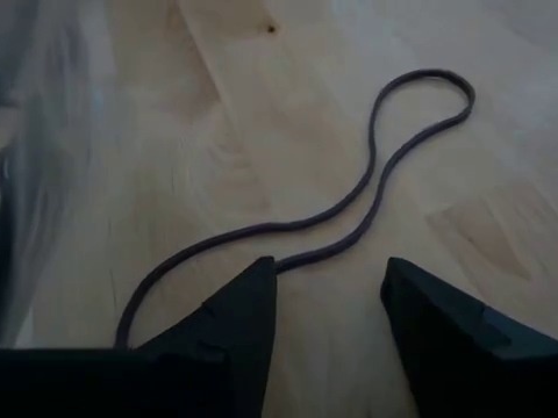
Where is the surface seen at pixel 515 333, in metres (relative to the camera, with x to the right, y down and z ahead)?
(0.039, 0.021, 0.061)

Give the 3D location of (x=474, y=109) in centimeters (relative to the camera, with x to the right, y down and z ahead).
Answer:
(6.7, -3.4, 12.6)

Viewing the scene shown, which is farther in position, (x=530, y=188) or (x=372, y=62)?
(x=372, y=62)

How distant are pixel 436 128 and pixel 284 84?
0.060 metres

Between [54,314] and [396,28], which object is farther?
[396,28]

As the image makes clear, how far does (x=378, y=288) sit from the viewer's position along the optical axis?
0.329 feet

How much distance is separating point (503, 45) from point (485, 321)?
0.121 meters

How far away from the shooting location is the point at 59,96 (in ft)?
0.553

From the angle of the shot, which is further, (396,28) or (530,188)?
(396,28)

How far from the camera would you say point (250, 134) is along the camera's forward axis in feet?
0.448

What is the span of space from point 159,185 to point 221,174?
0.072 feet

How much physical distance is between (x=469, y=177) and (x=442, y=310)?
0.059 meters

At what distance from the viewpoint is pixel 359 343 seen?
9.4cm

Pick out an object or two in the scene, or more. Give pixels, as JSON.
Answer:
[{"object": "loose black rubber band", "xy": [384, 174]}]

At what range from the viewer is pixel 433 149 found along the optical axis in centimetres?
12.1

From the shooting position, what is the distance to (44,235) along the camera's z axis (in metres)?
0.131

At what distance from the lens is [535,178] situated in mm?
109

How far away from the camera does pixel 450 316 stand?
0.067 metres
